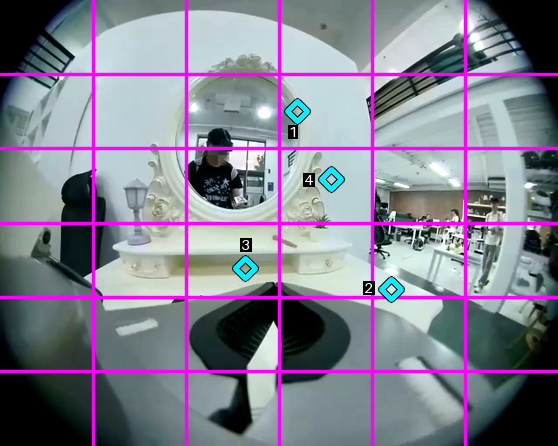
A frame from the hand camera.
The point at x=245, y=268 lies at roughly 40 centimeters from the camera.
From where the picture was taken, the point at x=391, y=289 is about 27 centimeters away.
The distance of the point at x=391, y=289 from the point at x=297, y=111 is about 67 centimeters.
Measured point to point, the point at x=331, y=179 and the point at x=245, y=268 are 46 centimeters apart.
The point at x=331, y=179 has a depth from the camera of 48 centimeters.
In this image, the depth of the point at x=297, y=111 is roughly 42 centimeters.
